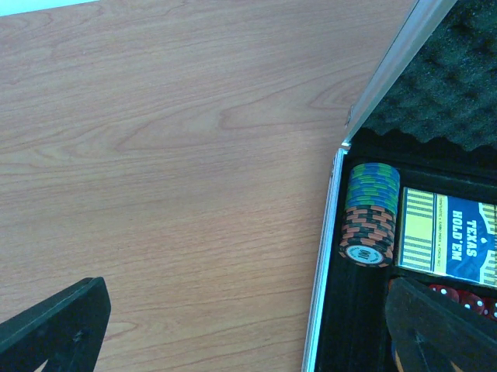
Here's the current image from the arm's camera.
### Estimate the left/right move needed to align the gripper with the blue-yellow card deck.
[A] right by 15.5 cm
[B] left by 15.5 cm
[A]

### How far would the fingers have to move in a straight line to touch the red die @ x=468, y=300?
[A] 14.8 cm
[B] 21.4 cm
[B]

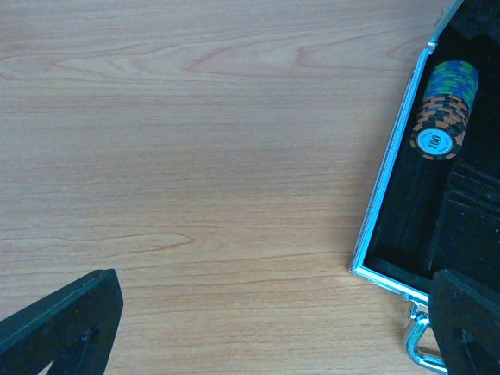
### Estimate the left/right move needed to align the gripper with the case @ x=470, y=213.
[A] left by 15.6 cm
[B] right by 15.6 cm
[B]

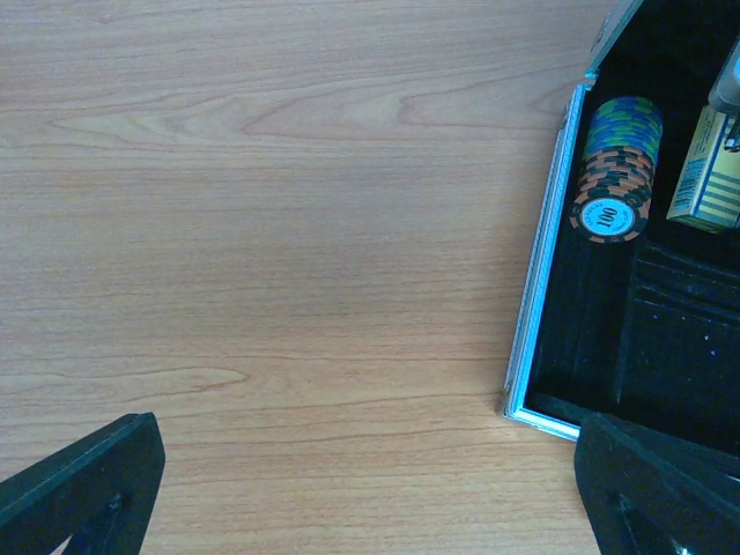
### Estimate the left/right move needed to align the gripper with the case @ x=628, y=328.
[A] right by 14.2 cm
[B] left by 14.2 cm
[A]

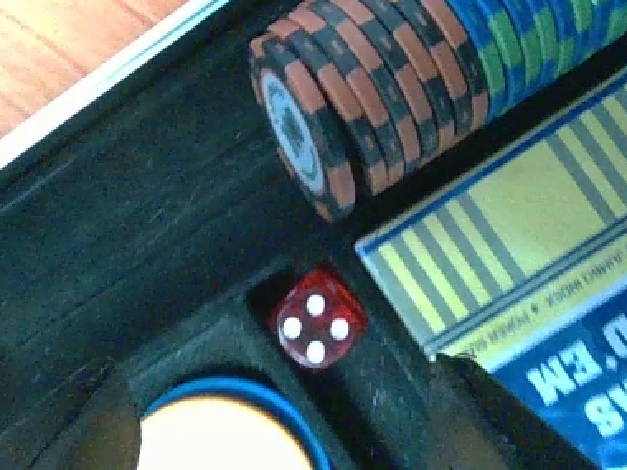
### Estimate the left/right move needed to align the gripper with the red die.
right by 0.8 cm

